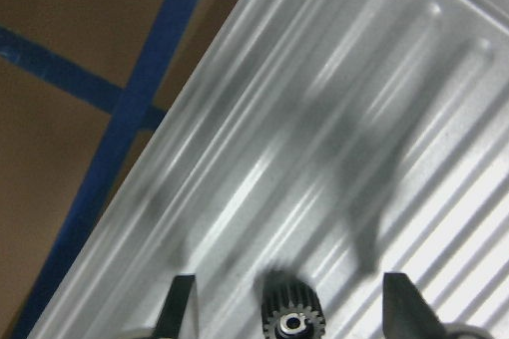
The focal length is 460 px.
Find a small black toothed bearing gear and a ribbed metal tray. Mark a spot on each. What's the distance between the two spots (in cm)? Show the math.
Small black toothed bearing gear: pixel (293, 321), depth ≈ 15.9 cm
Ribbed metal tray: pixel (368, 125), depth ≈ 15.1 cm
Offset across the image ≈ 7.1 cm
Depth offset = 15.9 − 15.1 = 0.8 cm
Straight-line distance = √(offset across the image² + depth offset²) = √(7.1² + 0.8²) = 7.1 cm
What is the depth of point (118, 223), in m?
0.159
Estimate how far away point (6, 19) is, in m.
0.150
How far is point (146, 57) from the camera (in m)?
0.151
